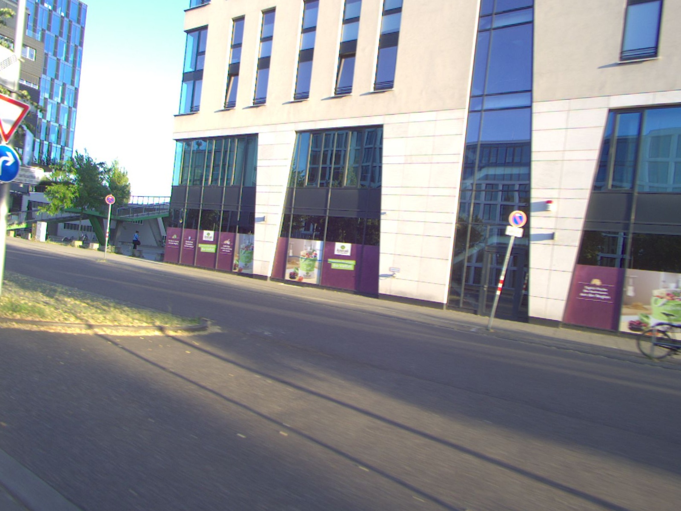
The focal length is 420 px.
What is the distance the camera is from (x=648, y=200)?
13.1m

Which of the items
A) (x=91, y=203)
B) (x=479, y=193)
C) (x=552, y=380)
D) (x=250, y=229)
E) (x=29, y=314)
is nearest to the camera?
(x=29, y=314)

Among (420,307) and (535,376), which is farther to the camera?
(420,307)

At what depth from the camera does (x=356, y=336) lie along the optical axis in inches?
357

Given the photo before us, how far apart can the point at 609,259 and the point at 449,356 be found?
8514 millimetres

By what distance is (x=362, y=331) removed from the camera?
9.60 metres

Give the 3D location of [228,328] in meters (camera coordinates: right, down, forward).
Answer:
(-2.24, 1.41, 8.24)

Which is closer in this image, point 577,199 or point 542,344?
point 542,344

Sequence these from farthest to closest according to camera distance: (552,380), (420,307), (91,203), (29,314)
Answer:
1. (91,203)
2. (420,307)
3. (552,380)
4. (29,314)

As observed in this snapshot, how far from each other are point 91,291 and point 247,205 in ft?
34.5

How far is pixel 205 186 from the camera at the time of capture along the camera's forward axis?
22.2m

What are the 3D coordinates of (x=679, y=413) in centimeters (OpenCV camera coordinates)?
(476, 214, 607)

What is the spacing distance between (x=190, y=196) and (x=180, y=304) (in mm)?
13795

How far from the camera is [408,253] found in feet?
54.0

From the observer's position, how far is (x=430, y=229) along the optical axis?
16.1 metres

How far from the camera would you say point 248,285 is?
55.1 feet

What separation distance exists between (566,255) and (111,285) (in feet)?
47.2

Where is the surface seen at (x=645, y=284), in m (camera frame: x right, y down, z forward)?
(9.15, 0.85, 13.03)

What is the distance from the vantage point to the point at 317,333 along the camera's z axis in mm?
8925

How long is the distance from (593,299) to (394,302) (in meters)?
6.53

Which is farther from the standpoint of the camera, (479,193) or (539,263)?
(479,193)

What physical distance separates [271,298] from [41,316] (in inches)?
310

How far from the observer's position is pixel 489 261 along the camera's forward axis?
15.2 meters
